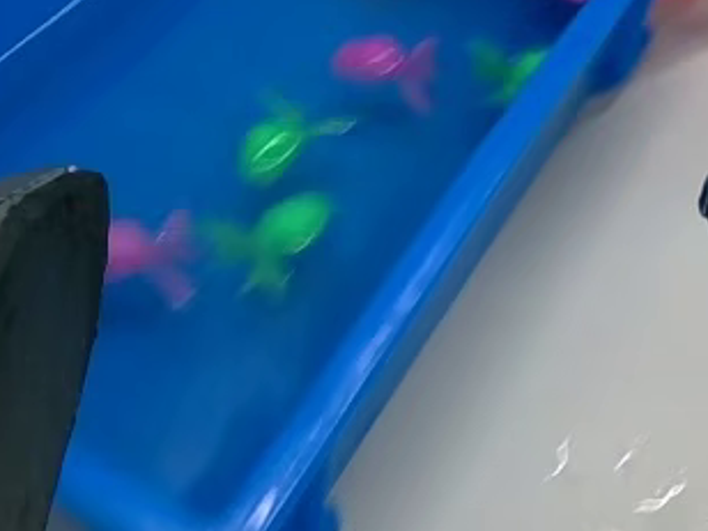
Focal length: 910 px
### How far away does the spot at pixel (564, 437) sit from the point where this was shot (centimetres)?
27 cm

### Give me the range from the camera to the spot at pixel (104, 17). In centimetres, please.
32 cm

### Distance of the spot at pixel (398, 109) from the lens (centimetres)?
32 cm

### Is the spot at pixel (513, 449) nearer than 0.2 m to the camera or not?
Nope

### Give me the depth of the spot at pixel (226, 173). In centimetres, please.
30 cm

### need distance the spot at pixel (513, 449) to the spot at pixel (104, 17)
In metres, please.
0.21 m

